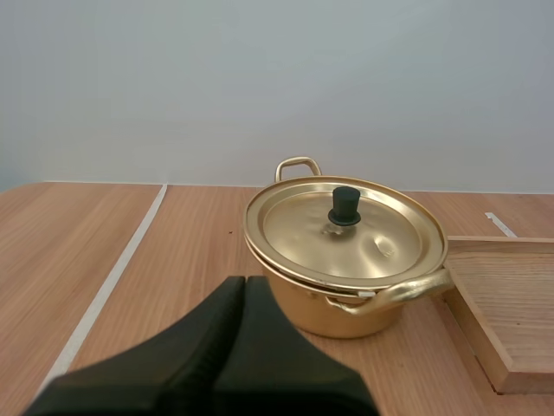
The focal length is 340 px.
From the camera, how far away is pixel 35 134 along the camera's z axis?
0.453 meters

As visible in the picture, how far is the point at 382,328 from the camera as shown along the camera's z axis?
0.891 ft

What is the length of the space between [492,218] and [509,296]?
0.166 metres

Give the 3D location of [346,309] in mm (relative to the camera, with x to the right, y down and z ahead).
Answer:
(43, 69, 225)

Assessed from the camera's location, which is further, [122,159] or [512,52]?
[122,159]

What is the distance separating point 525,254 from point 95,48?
54.5cm

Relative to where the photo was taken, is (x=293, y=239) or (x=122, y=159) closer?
(x=293, y=239)

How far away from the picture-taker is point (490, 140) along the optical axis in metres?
0.465

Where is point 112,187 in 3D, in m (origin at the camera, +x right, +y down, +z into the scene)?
(-0.245, -0.028, 0.479)

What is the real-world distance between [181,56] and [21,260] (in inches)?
11.19

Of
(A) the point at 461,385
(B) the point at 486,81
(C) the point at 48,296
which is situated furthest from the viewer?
(B) the point at 486,81

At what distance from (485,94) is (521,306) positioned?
27.5 centimetres

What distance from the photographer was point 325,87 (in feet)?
1.397

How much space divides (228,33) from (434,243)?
323 millimetres

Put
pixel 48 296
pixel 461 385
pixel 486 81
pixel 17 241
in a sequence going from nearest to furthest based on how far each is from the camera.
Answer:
pixel 461 385 → pixel 48 296 → pixel 17 241 → pixel 486 81

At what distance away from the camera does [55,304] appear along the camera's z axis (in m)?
0.292

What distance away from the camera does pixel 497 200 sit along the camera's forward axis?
0.486 metres

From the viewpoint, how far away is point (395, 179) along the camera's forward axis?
0.494 meters

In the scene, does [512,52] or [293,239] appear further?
[512,52]

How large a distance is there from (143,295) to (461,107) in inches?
17.39

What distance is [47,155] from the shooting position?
468 millimetres

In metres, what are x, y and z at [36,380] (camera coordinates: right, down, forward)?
(-0.172, 0.121, 0.233)

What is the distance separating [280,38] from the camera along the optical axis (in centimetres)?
39.6
